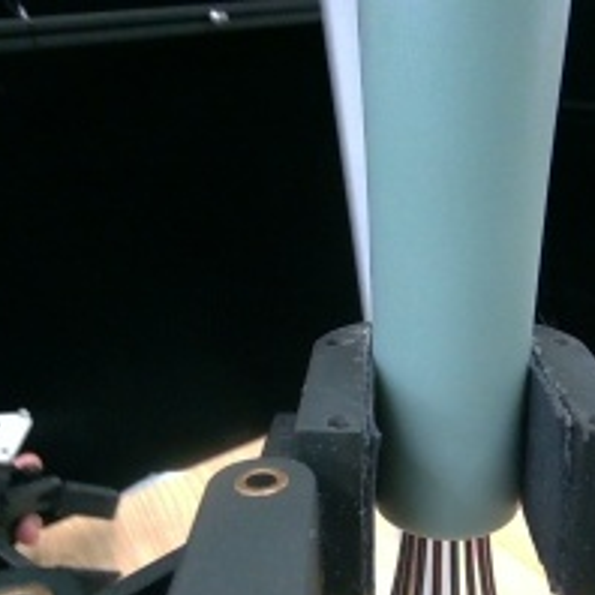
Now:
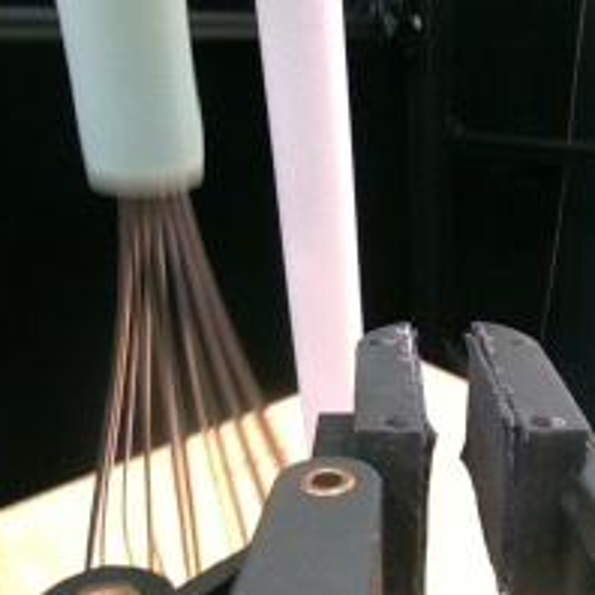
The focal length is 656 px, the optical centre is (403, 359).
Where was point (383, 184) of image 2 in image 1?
hidden
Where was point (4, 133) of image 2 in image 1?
[116, 129]
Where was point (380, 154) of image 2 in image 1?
hidden
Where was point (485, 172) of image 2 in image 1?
[582, 142]
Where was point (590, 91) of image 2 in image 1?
out of view
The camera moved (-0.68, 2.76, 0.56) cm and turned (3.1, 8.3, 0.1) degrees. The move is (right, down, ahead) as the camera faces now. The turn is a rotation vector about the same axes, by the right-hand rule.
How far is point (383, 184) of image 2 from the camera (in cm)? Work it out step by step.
Same point in image 1: hidden, so can't triangulate
Depth ≈ 141.5 cm
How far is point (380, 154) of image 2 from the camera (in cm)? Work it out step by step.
Same point in image 1: hidden, so can't triangulate
Depth ≈ 138.4 cm
